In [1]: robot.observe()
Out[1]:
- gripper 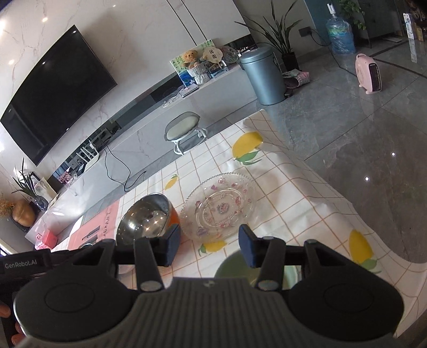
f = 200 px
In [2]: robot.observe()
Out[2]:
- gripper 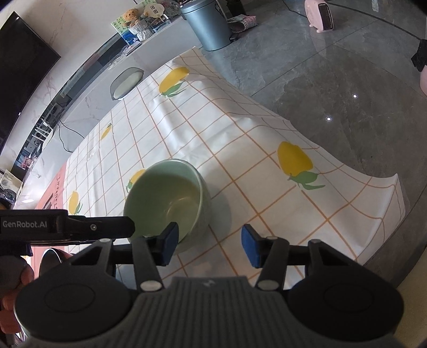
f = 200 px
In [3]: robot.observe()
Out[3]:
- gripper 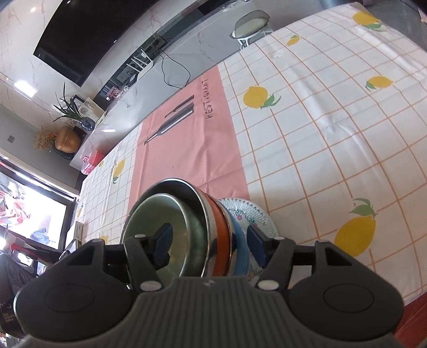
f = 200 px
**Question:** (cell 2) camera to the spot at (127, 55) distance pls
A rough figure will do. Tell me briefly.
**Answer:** Close to 116 centimeters.

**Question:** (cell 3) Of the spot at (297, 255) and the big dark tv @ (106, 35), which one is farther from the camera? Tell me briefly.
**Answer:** The big dark tv @ (106, 35), it's more distant.

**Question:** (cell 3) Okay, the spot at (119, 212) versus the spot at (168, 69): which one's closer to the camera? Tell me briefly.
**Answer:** The spot at (119, 212) is nearer the lens.

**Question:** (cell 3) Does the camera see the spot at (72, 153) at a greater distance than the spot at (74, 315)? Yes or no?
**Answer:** Yes

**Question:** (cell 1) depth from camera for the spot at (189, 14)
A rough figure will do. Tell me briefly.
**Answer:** 118 centimeters.

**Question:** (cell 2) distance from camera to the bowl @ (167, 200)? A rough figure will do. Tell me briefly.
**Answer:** About 23 centimeters from the camera.

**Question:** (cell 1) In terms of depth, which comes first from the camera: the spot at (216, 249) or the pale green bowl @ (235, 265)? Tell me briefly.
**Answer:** The pale green bowl @ (235, 265) sits closer.

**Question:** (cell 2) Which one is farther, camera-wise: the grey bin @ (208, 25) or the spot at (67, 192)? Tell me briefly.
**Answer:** Farther: the grey bin @ (208, 25)

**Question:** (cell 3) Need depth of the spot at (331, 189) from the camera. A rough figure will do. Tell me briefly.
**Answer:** Maybe 19 centimeters.

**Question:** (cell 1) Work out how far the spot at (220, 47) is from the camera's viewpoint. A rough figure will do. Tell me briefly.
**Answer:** Approximately 139 centimeters.

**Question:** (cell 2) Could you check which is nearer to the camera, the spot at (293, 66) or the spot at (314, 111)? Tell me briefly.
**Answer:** The closer one is the spot at (314, 111).

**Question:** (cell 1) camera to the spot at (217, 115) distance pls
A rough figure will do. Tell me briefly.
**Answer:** About 149 centimeters.

